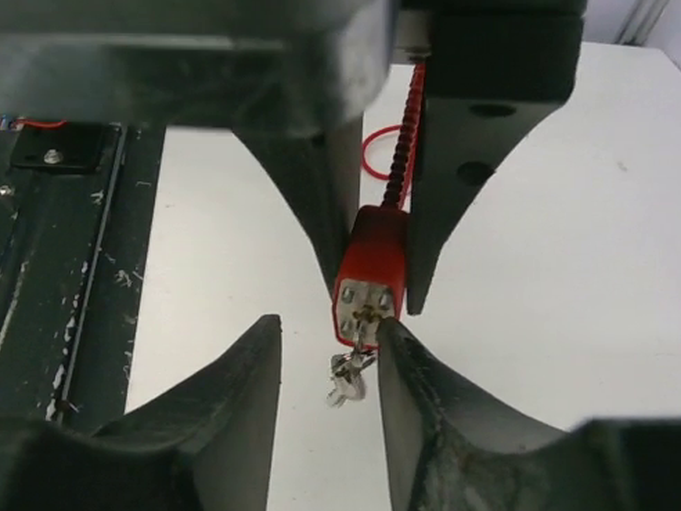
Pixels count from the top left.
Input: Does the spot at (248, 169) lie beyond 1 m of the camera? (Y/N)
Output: N
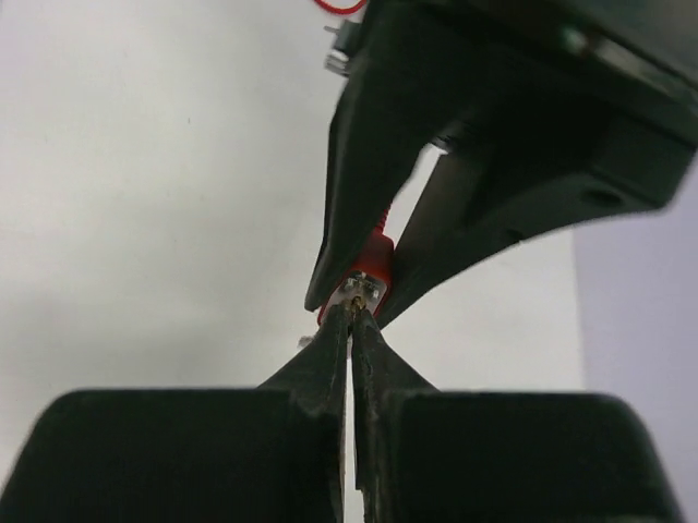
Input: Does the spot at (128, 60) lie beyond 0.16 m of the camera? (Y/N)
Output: Y
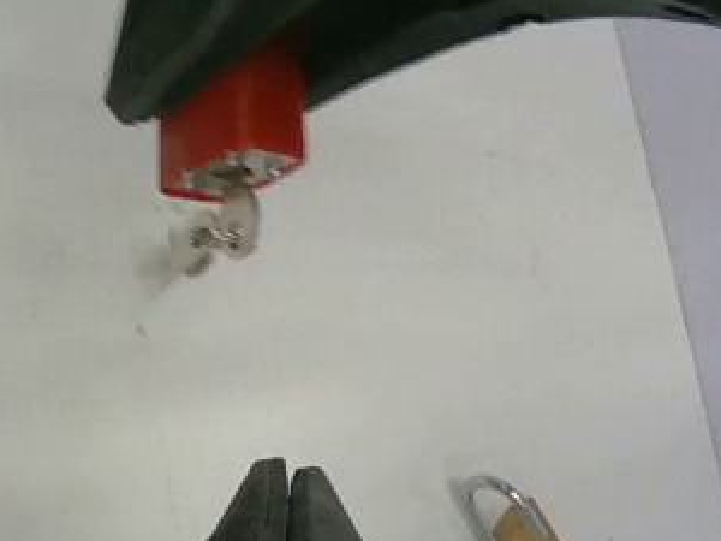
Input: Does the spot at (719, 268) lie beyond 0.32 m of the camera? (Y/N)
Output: Y
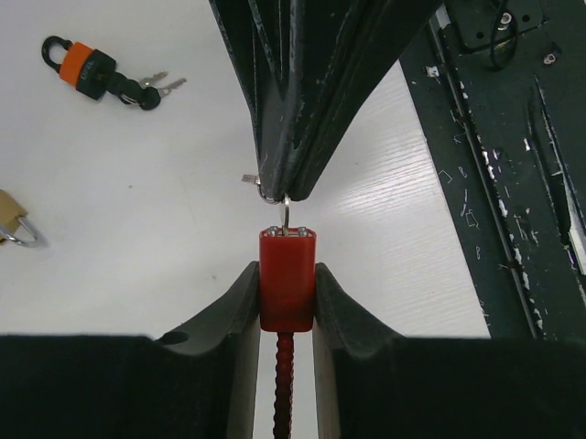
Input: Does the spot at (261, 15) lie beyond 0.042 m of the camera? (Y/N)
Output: Y
